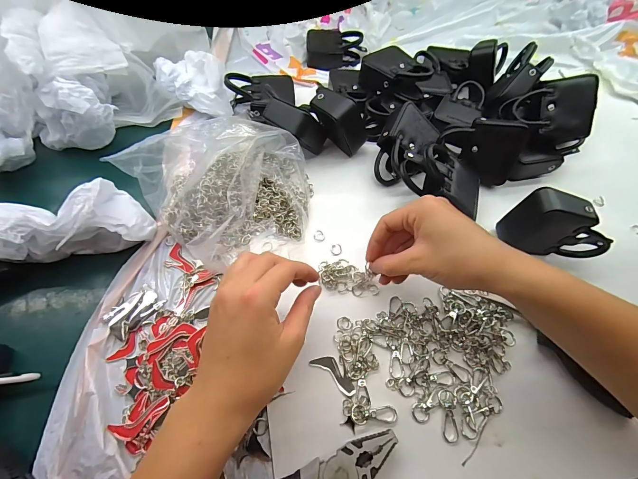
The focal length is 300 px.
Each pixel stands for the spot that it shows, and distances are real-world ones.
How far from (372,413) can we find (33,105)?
0.496 meters

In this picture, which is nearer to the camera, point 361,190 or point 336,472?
point 336,472

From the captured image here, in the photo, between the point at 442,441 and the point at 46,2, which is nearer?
the point at 442,441

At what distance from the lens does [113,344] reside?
279mm

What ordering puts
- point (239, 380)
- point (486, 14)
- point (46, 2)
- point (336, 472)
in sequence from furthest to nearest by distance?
point (486, 14)
point (46, 2)
point (336, 472)
point (239, 380)

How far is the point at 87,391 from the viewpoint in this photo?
0.804ft

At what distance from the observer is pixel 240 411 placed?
7.79 inches

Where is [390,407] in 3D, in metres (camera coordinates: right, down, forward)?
(0.064, 0.149, 0.265)

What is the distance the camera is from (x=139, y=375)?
264 mm

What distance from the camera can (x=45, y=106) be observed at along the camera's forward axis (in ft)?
1.131

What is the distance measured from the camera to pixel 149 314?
0.291 metres

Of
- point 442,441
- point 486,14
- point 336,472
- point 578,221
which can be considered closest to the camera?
point 336,472

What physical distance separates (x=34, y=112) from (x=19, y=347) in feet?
0.889

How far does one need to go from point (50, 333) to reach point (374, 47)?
63.0cm

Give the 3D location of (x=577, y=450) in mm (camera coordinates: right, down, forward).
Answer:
(223, 182, 259)

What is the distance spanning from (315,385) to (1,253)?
12.17 inches

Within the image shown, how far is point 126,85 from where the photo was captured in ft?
1.401

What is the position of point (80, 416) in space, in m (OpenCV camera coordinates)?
(-0.192, 0.143, 0.242)

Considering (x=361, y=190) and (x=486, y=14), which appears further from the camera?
(x=486, y=14)

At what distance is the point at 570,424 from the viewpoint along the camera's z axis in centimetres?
26.9

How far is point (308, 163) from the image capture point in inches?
16.31

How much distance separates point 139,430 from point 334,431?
0.158 m

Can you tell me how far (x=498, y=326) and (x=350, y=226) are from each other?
0.187m
